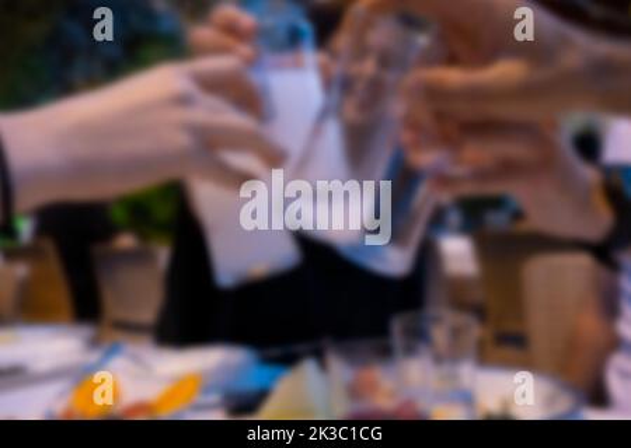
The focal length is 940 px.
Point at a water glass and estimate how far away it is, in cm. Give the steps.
Position in the image: (438, 361)
Opposite edges: (425, 312), (452, 419)
Size in the image = sqrt((452 - 425)^2 + (419 - 312)^2) = 110 px
Actual size: about 10.0 cm
Depth = focal length * actual size / size in the image = 940 * 10.0 / 110 = 85.5 cm
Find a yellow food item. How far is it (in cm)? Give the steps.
Position in the image: (177, 395)
Opposite edges: (153, 413), (201, 378)
Size in the image = sqrt((201 - 153)^2 + (413 - 378)^2) = 59 px
Actual size: about 5.1 cm
Depth = focal length * actual size / size in the image = 940 * 5.1 / 59 = 81.3 cm
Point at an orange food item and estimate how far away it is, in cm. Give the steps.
Position in the image: (93, 398)
Opposite edges: (62, 415), (118, 385)
Size in the image = sqrt((118 - 62)^2 + (415 - 385)^2) = 64 px
Actual size: about 5.2 cm
Depth = focal length * actual size / size in the image = 940 * 5.2 / 64 = 76.4 cm
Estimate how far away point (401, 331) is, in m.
0.876
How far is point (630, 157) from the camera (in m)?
1.251
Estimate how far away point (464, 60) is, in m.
0.802
